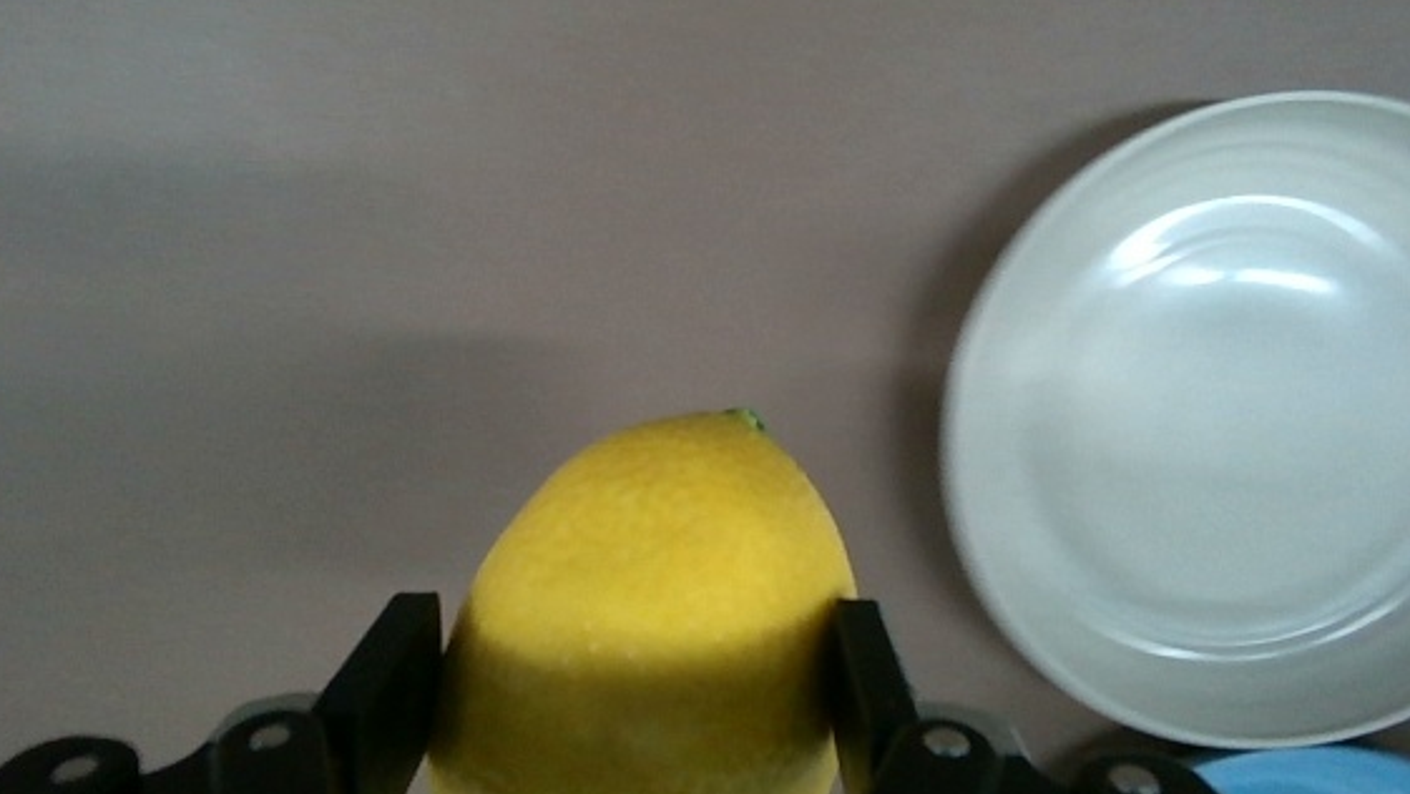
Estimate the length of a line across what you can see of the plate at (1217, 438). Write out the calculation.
Actual size ~ 18.8 cm
Opposite edges: (1217, 106), (1217, 745)
Apparent size = 745 - 106 = 639 px
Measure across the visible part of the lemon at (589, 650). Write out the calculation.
Actual size ~ 5.5 cm
Opposite edges: (448, 650), (820, 650)
Apparent size = 820 - 448 = 372 px
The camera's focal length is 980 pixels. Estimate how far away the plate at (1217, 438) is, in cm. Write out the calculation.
Distance from the camera = focal length * actual size / apparent size = 980 * 18.8 / 639 = 28.8 cm
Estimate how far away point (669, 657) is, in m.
0.133
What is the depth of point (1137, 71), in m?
0.293
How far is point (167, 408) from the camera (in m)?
0.295
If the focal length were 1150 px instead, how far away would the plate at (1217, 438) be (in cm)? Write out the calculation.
Distance from the camera = focal length * actual size / apparent size = 1150 * 18.8 / 639 = 33.8 cm
